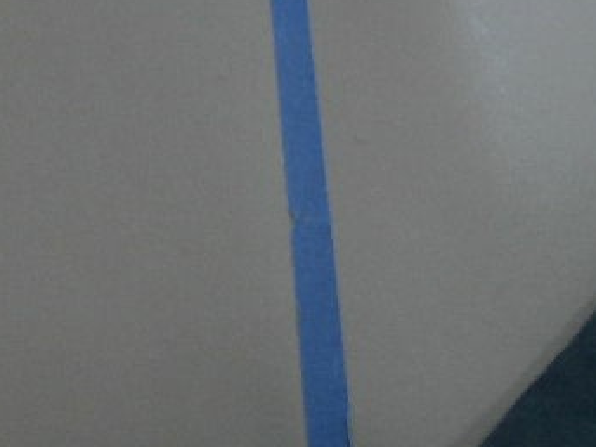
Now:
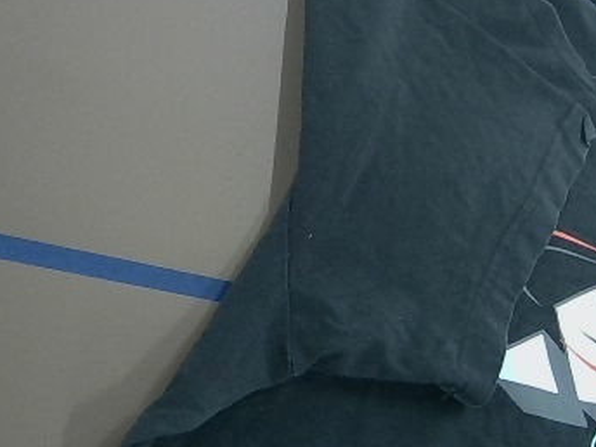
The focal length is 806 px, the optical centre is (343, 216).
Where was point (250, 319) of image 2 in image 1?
out of view
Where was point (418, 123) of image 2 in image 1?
out of view
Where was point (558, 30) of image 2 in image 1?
out of view
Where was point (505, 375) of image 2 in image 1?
out of view
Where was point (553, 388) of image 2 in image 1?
out of view
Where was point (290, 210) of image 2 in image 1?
out of view
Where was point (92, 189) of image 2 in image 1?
out of view
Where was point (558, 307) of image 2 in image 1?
out of view
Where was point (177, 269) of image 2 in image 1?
out of view
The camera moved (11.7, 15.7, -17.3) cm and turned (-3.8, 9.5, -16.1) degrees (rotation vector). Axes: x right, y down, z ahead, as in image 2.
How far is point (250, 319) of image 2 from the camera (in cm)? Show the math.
Same point in image 1: out of view, so can't triangulate
Estimated depth ≈ 34.7 cm
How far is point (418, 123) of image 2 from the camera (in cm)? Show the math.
Same point in image 1: out of view, so can't triangulate
Estimated depth ≈ 42.1 cm
